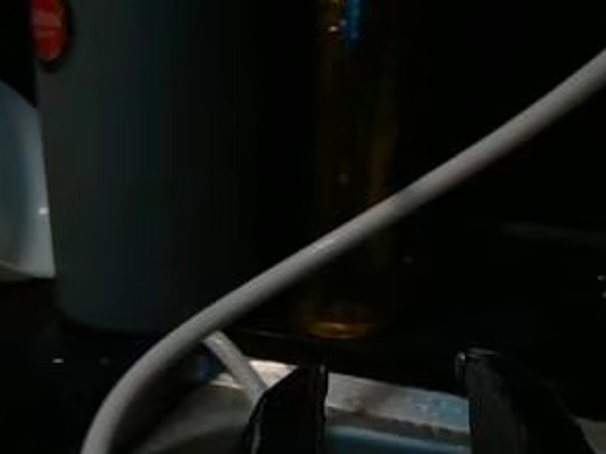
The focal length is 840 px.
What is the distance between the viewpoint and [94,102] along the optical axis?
410 mm

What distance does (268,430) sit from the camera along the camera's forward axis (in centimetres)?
8.7

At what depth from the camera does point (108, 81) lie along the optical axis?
40.4 centimetres

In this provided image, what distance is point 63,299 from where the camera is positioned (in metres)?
0.464

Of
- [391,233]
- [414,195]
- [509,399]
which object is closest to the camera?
[509,399]

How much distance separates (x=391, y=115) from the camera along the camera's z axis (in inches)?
16.82

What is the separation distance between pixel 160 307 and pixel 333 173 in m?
0.116

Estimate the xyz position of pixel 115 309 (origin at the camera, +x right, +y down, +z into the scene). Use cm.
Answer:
(-9.9, 4.4, 44.3)

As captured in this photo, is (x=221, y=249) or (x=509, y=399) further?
(x=221, y=249)

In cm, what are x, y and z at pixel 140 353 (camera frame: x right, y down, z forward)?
(-8.4, 6.6, 43.2)

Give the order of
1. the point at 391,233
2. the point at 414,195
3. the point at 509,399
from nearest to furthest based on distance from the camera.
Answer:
1. the point at 509,399
2. the point at 414,195
3. the point at 391,233

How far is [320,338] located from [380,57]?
15.6cm

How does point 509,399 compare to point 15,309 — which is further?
point 15,309

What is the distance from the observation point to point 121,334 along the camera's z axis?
44.8cm

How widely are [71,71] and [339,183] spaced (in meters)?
0.142

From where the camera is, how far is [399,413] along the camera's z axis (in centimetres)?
42.3

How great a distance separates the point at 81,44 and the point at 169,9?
4.5cm

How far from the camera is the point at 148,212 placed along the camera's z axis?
42.4cm

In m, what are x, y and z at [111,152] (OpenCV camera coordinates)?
(-0.094, -0.037, 0.416)

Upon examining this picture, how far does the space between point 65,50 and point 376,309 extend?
21.2cm

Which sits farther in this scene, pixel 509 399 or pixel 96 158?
pixel 96 158

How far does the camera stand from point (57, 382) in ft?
1.305

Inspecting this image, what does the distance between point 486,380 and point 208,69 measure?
0.337 meters
